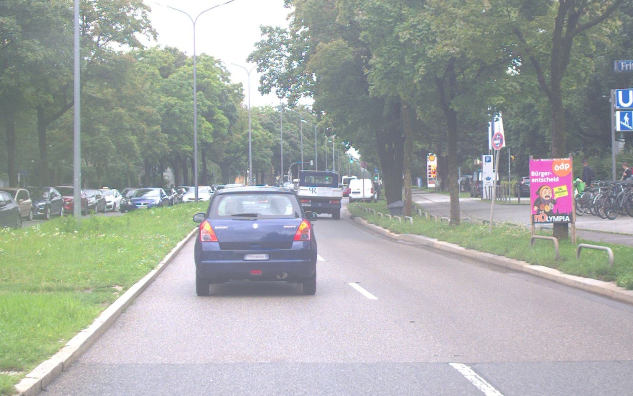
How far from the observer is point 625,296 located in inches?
680

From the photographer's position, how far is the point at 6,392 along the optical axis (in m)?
8.59

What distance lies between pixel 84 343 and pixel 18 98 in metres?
53.7

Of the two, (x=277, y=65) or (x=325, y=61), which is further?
(x=277, y=65)

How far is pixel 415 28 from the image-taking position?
33.6m

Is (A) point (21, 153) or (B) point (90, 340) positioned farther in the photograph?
(A) point (21, 153)

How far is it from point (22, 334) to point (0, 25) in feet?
162

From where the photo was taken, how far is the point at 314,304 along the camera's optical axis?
55.9ft

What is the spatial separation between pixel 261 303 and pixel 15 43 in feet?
161

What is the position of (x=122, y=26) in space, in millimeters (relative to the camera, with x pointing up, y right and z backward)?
(9811, -11221, -75714)

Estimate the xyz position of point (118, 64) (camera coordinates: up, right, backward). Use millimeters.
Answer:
(7561, -11252, -74414)

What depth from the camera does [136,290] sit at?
18236mm

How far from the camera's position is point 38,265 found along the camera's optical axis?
21238 millimetres

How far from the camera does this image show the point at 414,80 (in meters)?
35.8

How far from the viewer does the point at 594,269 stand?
19863 millimetres

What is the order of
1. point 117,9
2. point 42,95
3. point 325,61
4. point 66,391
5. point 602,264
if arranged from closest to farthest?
1. point 66,391
2. point 602,264
3. point 325,61
4. point 42,95
5. point 117,9

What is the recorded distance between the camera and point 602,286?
1829 cm

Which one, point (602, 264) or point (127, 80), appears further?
point (127, 80)

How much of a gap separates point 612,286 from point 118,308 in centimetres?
704

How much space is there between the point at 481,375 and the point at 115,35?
69.6 m

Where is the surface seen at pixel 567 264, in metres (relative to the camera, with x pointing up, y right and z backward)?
(-1.11, 4.26, -22.13)

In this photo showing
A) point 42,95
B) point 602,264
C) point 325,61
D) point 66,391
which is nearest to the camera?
point 66,391

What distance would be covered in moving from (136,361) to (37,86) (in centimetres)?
5558
